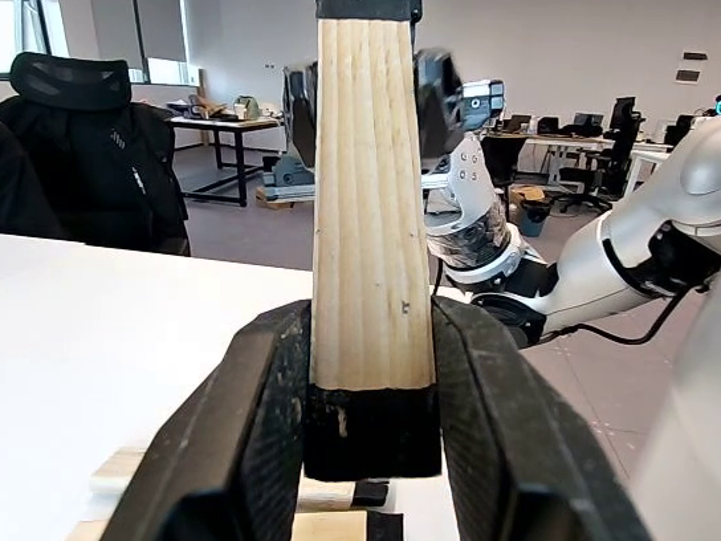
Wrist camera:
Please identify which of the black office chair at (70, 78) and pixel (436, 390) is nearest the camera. pixel (436, 390)
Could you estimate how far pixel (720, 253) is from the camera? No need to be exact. 28 centimeters
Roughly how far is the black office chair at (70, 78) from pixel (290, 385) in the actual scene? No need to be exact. 126 centimeters
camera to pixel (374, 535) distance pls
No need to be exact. 28 centimeters
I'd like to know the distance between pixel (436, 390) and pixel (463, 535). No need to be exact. 3 centimeters
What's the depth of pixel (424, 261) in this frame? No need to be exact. 10 centimeters
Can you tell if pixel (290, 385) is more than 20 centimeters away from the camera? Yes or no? no
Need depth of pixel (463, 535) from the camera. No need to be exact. 7 centimeters
